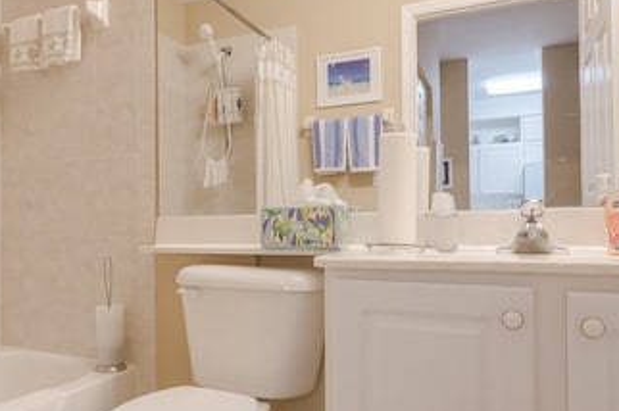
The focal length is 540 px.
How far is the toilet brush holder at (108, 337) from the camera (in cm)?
194.0
